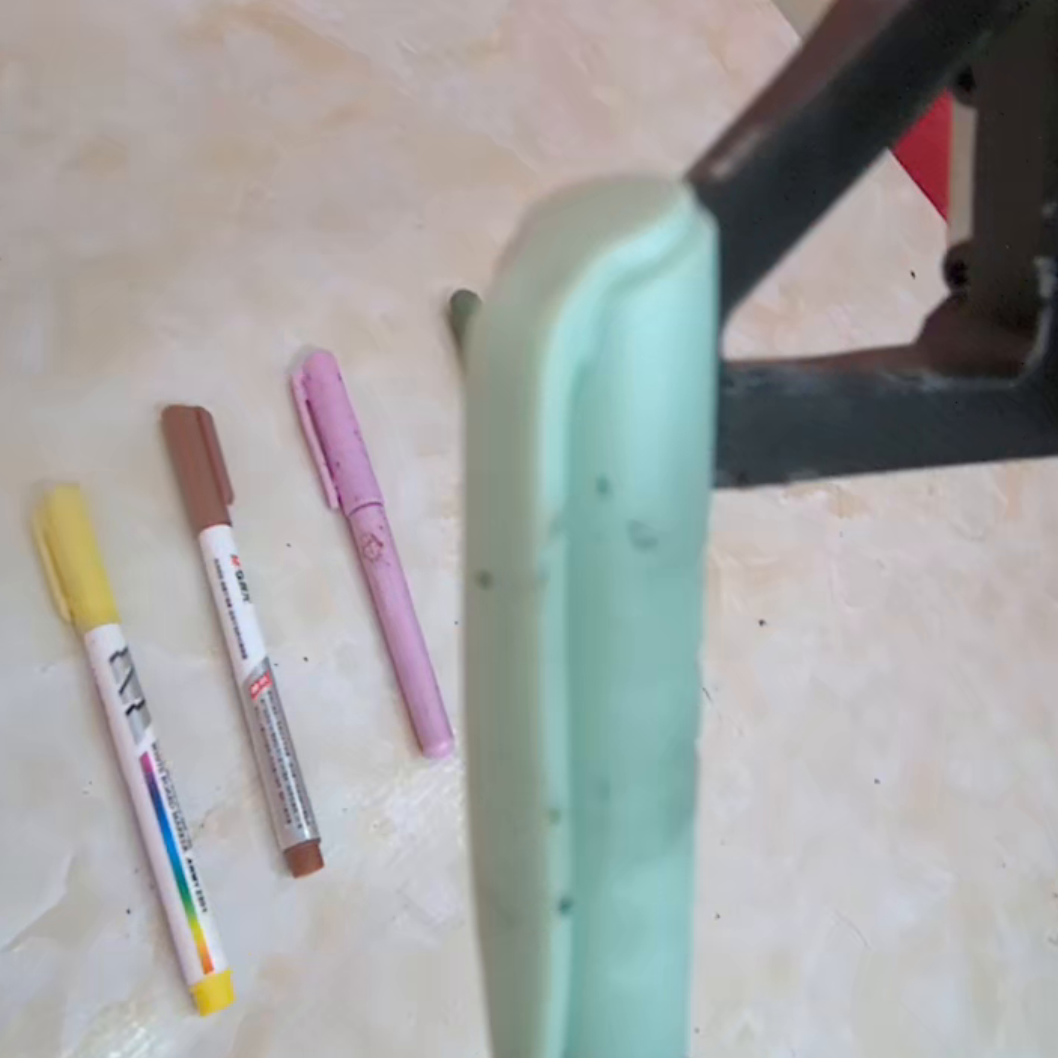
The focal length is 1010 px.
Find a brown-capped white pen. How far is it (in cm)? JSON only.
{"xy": [250, 655], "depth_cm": 29.6}
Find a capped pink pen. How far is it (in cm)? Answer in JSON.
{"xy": [378, 560], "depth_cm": 33.1}
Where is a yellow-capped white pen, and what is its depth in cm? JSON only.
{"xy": [134, 748], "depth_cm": 27.0}
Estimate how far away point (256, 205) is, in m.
0.380
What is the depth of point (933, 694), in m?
0.445
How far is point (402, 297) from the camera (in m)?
0.394
